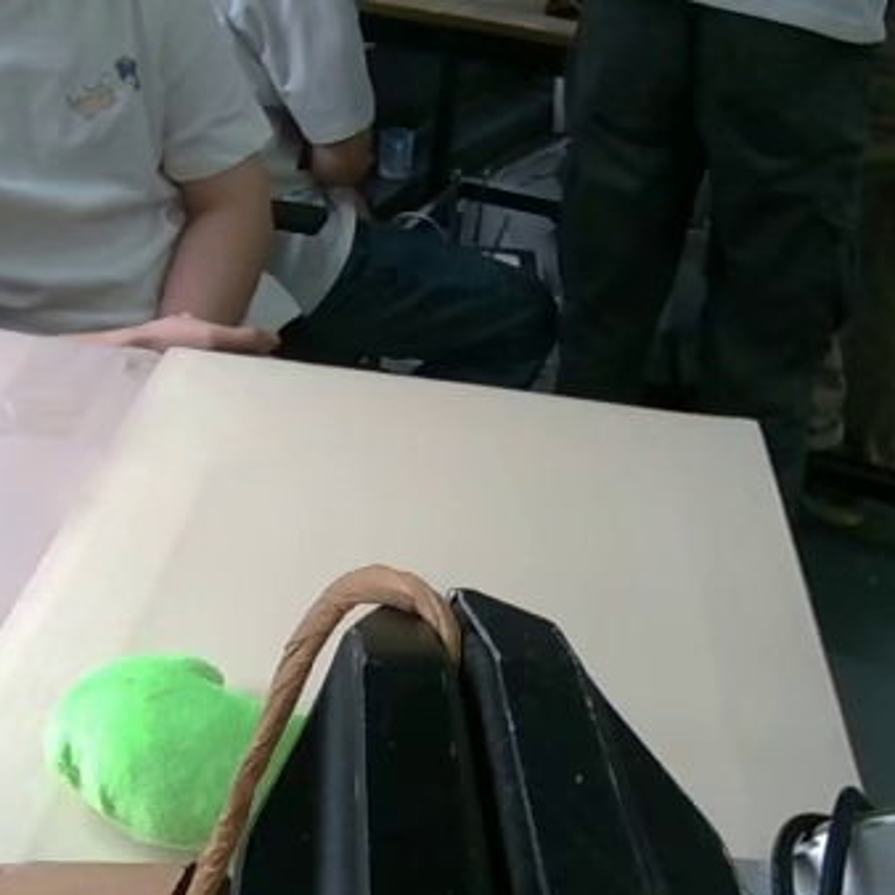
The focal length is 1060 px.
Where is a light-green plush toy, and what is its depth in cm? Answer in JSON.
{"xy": [152, 732], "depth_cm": 36.7}
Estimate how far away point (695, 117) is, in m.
1.086
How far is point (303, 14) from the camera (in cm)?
107.9
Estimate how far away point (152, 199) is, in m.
0.923
